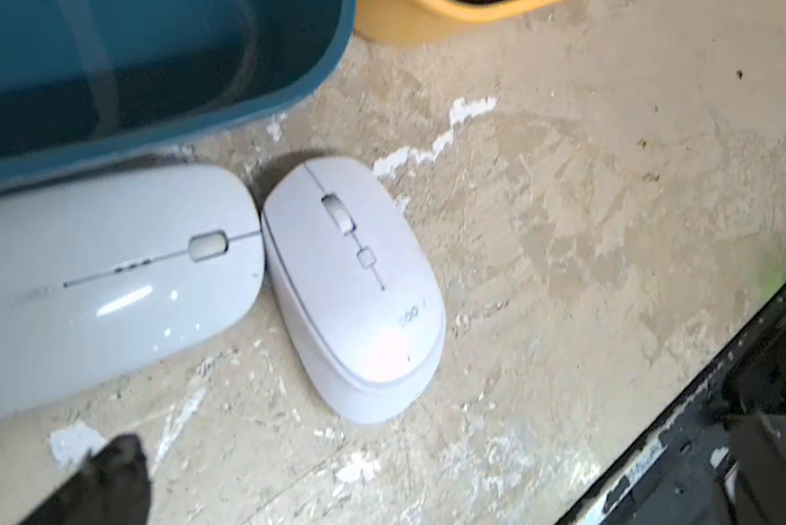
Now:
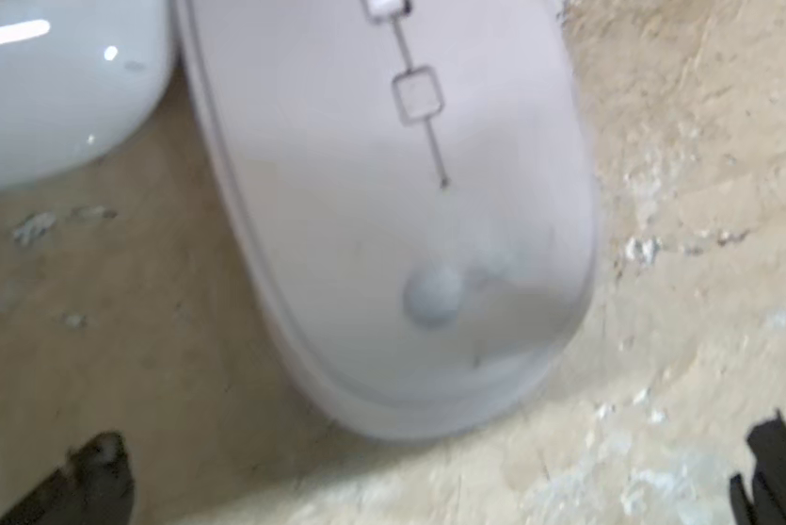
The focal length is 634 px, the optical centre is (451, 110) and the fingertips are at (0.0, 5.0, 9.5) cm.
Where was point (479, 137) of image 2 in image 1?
[391, 269]
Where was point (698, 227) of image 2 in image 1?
[486, 303]
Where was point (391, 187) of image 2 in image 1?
[363, 293]
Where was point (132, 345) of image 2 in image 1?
[251, 414]
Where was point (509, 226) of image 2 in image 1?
[409, 300]
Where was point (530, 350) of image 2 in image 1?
[427, 357]
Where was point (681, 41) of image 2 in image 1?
[456, 219]
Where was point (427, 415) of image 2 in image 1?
[393, 395]
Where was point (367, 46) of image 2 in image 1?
[344, 243]
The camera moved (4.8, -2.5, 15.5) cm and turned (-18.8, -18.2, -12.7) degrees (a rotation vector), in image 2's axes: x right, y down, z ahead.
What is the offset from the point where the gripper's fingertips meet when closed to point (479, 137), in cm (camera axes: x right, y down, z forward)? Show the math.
Same point in image 1: (391, 269)
Lens distortion: small
Corrected for the turn = (391, 269) rotated by (18.8, 18.2, 12.7) degrees = (584, 64)
Shift in x = 584 - 479 = 105 px
Pixels from centre = 584 - 451 = 133 px
Depth = (focal length * move right - pixels from centre * move ahead) / shift = (634 * 4.8 - 133 * 15.5) / 105 = (3043.2 - 2061.5) / 105 = 981.7 / 105 = 9.3 cm
Right of the camera = (x - centre x) * depth / focal length = (479 - 451) * 9.3 / 634 = 0.4 cm
Down from the camera = (y - centre y) * depth / focal length = (137 - 110) * 9.3 / 634 = 0.4 cm
Offset = (right, down, depth) - fingertips = (0.4, 0.4, 9.3) - (0.0, 5.0, 9.5) = (0.4, -4.6, -0.2) cm
Between the fingers? no
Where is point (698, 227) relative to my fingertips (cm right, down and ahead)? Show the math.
Same point in image 1: (486, 303)
Lens distortion: small, but non-square pixels can throw off triangulation
Estimated depth ~ 14.6 cm
Right of the camera ~ 5.7 cm
Down from the camera ~ 2.5 cm
Offset = (right, down, depth) - fingertips = (5.7, 2.5, 14.6) - (0.0, 5.0, 9.5) = (5.7, -2.5, 5.1) cm
Between the fingers? no
